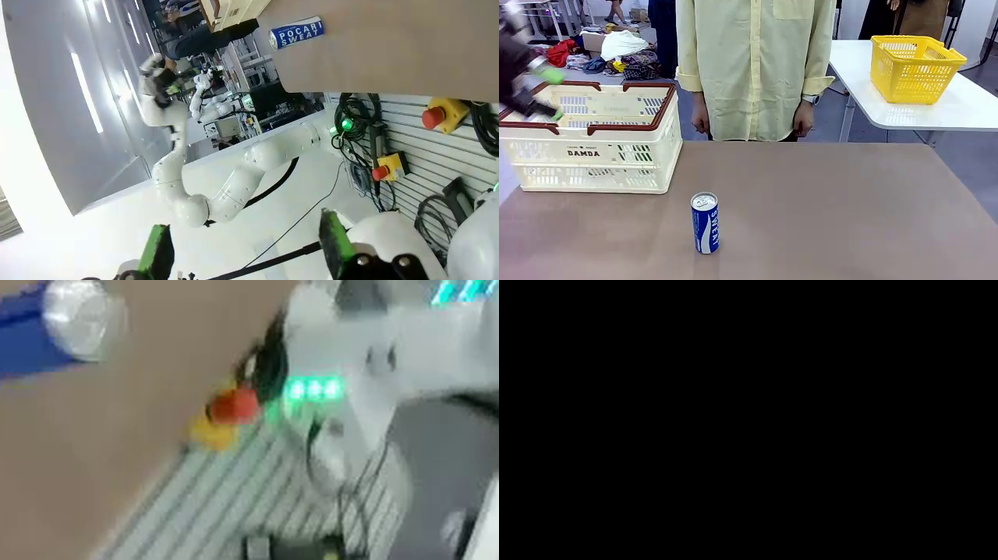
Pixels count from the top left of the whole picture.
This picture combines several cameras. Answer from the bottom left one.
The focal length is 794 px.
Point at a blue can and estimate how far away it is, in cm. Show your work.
Position in the image: (27, 327)
Edge pixels: (10, 294), (39, 372)
Apparent size = √((39 − 10)² + (372 − 294)²) = 83 px
Actual size ≈ 4.6 cm
Depth = focal length × actual size / apparent size = 794 × 4.6 / 83 = 44.0 cm
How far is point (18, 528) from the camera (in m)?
0.52
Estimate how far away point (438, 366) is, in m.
0.89
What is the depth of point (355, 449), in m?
1.04
